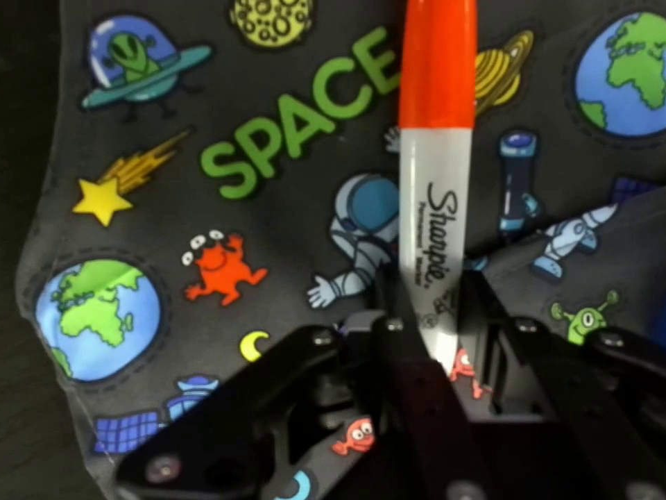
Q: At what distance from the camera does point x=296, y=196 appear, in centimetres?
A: 16.6 centimetres from the camera.
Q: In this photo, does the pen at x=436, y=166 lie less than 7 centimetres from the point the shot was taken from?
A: No.
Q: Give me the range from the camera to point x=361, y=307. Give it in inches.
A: Point x=361, y=307 sits about 7.0 inches away.
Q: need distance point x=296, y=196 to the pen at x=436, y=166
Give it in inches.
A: Around 1.8 inches, point to point.
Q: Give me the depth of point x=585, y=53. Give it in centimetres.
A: It's 16.2 centimetres away.
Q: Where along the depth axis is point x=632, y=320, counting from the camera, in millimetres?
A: 187 millimetres.
